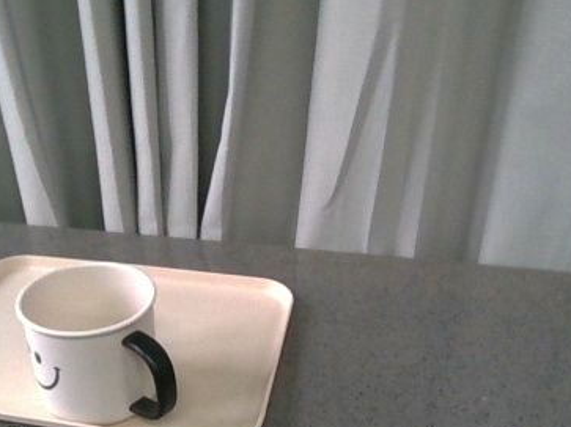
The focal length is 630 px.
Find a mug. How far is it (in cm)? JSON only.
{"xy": [87, 314], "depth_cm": 46.5}
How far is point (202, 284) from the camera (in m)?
0.61
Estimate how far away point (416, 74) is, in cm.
53.8
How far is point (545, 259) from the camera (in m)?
0.61
